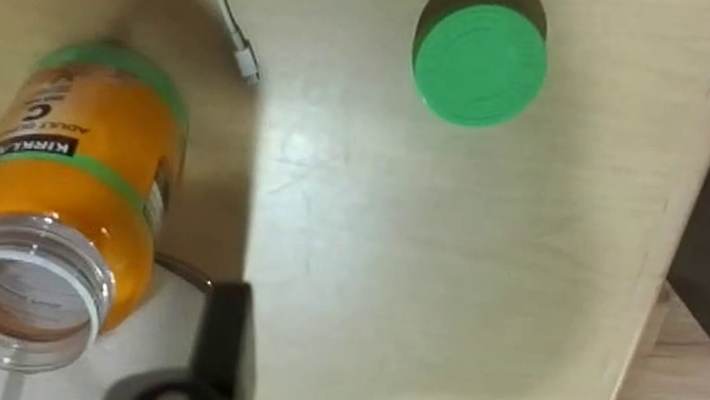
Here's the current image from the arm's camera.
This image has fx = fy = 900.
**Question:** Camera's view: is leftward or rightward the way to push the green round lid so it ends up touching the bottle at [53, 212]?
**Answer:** Leftward

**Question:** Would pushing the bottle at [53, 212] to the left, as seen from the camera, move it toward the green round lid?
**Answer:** No

